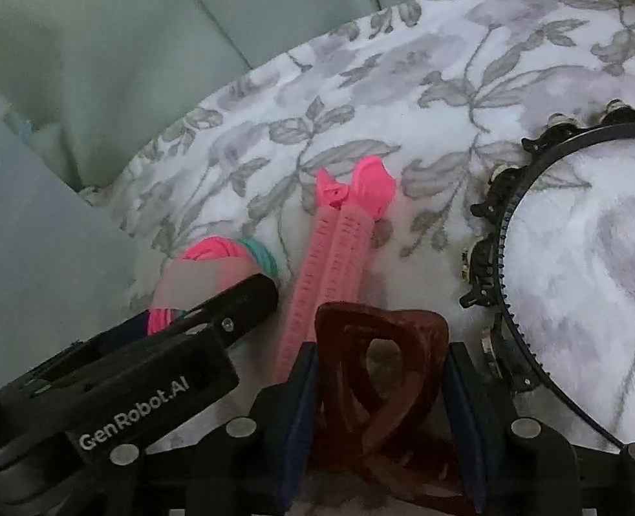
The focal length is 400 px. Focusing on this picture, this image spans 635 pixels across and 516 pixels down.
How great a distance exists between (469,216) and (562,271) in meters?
0.045

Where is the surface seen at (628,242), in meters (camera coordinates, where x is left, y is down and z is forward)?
(-0.105, -0.005, 0.105)

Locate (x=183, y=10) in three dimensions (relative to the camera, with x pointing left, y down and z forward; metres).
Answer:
(0.117, -0.198, 0.266)

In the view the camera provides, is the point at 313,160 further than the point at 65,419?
Yes

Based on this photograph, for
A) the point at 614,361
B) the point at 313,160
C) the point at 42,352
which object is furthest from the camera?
the point at 42,352

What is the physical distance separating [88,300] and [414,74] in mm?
261

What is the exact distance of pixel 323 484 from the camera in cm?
12.8

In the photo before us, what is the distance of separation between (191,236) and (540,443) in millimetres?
234

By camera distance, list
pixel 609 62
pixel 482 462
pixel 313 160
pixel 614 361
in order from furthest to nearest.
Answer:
pixel 313 160
pixel 609 62
pixel 614 361
pixel 482 462

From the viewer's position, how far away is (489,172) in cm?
15.2

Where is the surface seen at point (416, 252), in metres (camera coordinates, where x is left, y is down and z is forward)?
(-0.039, -0.002, 0.154)

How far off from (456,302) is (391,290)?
1.08 inches

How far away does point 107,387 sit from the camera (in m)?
0.088

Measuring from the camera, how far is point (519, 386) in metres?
0.103

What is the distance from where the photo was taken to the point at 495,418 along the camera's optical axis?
0.252 feet

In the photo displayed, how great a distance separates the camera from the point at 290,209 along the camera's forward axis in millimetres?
210

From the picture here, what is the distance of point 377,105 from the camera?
0.215m

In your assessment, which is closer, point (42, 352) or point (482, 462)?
point (482, 462)

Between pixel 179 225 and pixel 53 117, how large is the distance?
250 millimetres

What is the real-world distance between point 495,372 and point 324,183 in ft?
0.347

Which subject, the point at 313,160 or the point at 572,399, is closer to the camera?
the point at 572,399

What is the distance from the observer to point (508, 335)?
0.367 feet

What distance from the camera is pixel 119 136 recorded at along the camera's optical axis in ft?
1.202
